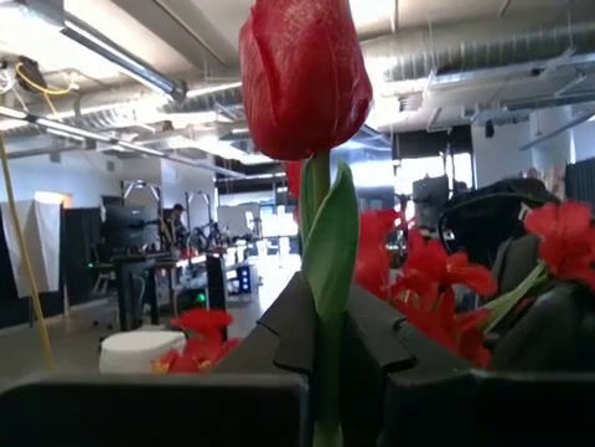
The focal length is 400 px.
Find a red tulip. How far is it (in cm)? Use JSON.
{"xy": [578, 242], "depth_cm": 16.5}
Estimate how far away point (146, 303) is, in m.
3.854
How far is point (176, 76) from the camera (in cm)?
432.6
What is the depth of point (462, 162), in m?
5.358
